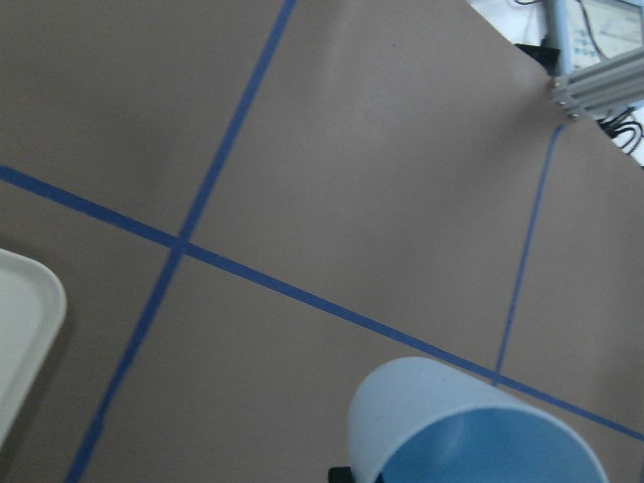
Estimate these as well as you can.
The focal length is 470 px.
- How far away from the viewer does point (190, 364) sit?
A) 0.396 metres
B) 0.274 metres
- A)
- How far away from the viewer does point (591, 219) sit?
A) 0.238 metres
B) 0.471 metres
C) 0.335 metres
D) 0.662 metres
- D)
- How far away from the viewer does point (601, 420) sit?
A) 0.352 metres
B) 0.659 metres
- B)
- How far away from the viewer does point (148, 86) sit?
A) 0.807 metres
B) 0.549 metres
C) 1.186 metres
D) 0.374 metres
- D)
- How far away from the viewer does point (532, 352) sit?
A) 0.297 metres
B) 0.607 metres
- B)
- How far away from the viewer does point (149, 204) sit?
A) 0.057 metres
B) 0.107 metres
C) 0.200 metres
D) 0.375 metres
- D)
